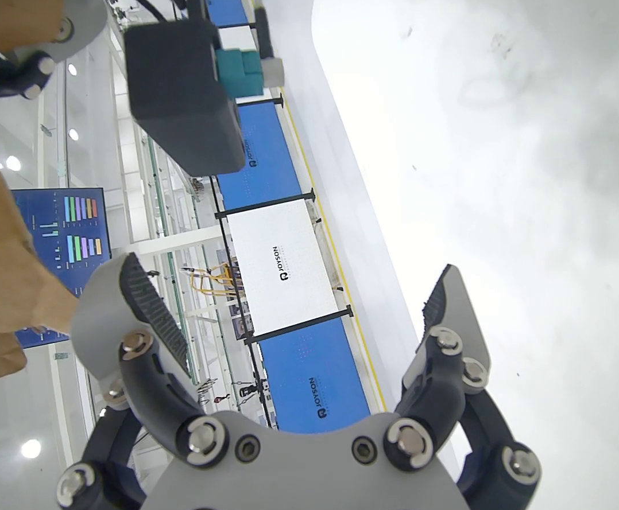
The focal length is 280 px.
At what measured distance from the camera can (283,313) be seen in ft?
9.52

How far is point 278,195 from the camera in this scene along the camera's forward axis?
3181mm

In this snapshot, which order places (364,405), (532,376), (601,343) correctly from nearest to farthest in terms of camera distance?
(601,343), (532,376), (364,405)

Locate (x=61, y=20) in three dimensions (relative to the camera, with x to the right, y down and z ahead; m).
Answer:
(-0.115, -0.110, 0.114)

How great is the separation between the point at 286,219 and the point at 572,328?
297.8 centimetres

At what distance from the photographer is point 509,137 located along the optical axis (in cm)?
24.2

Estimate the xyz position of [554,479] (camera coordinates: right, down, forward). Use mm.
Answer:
(260, 238, 262)

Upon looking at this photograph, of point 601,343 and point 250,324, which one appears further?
point 250,324

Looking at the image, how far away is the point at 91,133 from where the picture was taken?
17.323 ft

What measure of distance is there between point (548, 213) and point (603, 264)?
5.7cm

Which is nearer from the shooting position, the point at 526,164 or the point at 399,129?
the point at 526,164

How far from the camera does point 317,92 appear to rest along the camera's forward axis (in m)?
2.38

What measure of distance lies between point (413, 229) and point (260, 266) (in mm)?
2649

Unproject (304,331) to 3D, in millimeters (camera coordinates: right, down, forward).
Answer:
(-50, 797, 2863)

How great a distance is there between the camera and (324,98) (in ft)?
7.45

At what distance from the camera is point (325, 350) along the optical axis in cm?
284.0

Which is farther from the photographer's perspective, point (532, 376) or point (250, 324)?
point (250, 324)

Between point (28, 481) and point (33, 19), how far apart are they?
6.11 m

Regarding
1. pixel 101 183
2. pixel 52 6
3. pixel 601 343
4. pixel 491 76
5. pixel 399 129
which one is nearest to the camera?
pixel 52 6

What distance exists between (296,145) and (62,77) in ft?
13.94

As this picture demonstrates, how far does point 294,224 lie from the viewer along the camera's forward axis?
10.263ft

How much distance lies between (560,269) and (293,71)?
10.914ft

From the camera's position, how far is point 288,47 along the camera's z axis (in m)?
2.83
